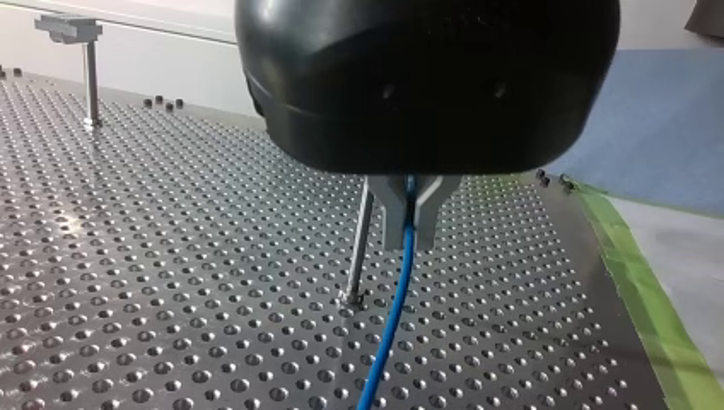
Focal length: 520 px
* **the point at 653,57 camera range:** 101.9cm
* **measured depth of the point at 381,275:** 38.2cm
* **further back: the point at 28,46 or the point at 583,270:** the point at 28,46
* **the point at 122,250 depth (from camera):** 36.3cm
* **distance between the point at 583,270 and the point at 28,46:** 129.6cm
* **the point at 236,79 distance from viewpoint:** 116.1cm
